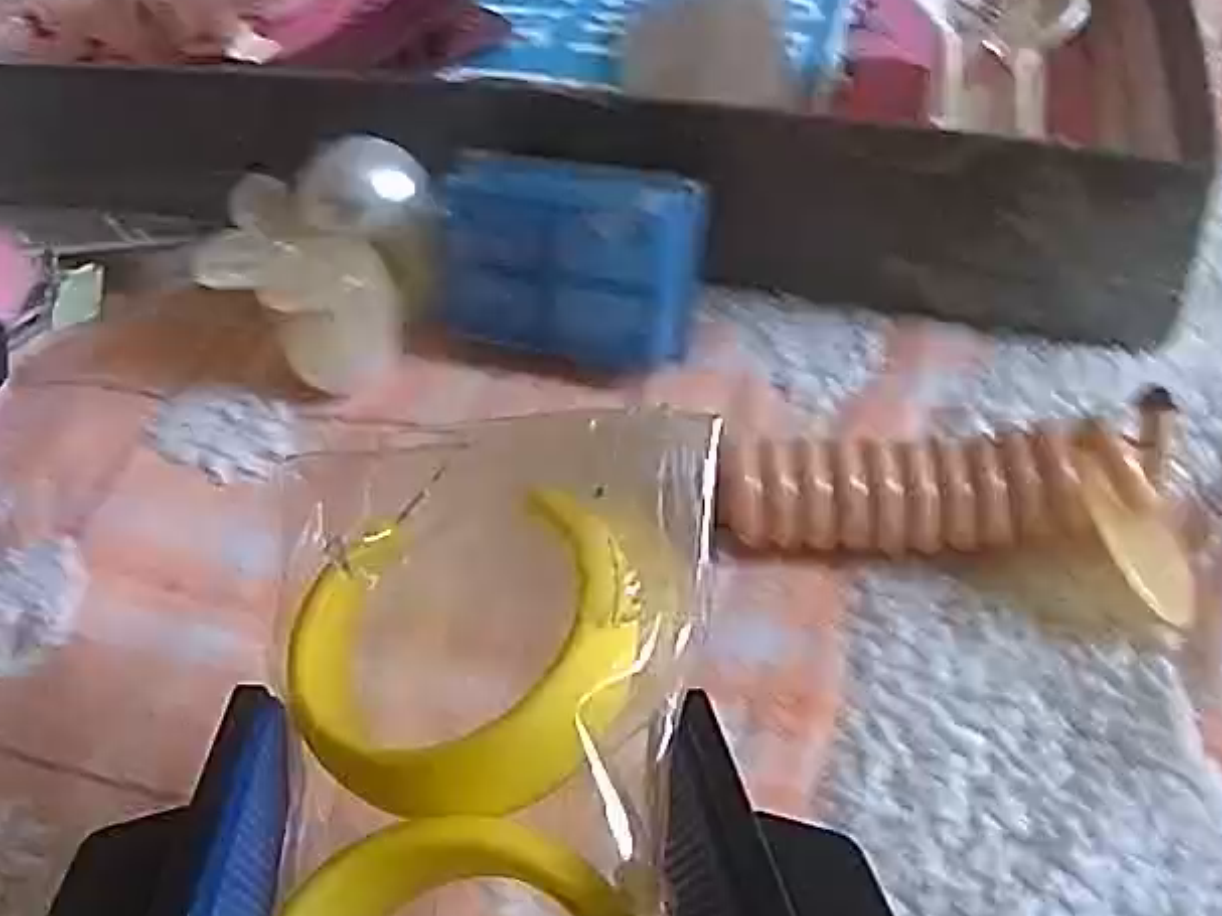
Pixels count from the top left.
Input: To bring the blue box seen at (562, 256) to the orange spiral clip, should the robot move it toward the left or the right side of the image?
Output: right
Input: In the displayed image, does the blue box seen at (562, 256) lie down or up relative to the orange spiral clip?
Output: up
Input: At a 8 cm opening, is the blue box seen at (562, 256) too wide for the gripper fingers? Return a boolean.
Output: false
